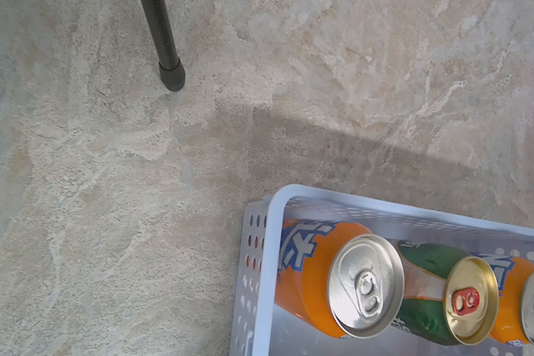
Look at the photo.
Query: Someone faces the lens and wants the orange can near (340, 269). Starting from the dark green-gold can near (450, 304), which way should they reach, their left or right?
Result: right
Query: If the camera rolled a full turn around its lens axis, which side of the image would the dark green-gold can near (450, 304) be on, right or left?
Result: right
